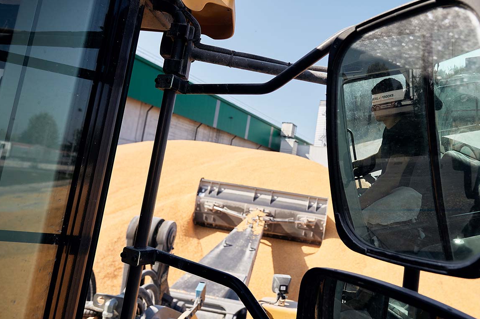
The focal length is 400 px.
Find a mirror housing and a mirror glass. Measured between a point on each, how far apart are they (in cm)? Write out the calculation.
Mirror housing: pixel (431, 134), depth ≈ 64.3 cm
Mirror glass: pixel (418, 135), depth ≈ 65.4 cm
Gap in the image plane ≈ 1.9 cm
Depth gap = 65.4 − 64.3 = 1.1 cm
Total distance = √(gap in the image plane² + depth gap²) = √(1.9² + 1.1²) = 2.2 cm
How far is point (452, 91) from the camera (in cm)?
61.8
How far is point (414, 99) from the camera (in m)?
0.654
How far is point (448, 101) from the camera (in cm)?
62.8
